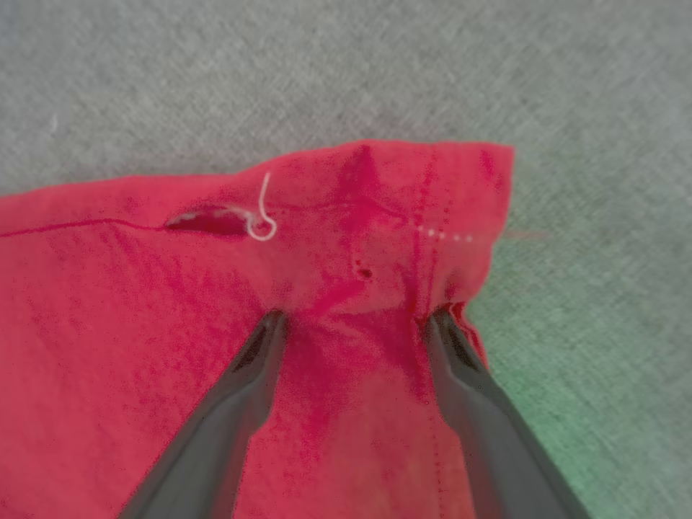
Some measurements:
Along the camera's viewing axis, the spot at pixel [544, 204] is 0.08 metres out.
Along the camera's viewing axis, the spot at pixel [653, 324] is 0.08 metres out.
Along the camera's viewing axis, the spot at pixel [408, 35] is 0.08 metres out.
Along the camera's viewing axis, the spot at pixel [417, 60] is 0.08 metres out.
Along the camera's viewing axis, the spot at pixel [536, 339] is 0.09 metres out.
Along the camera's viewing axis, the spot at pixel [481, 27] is 0.08 metres out.
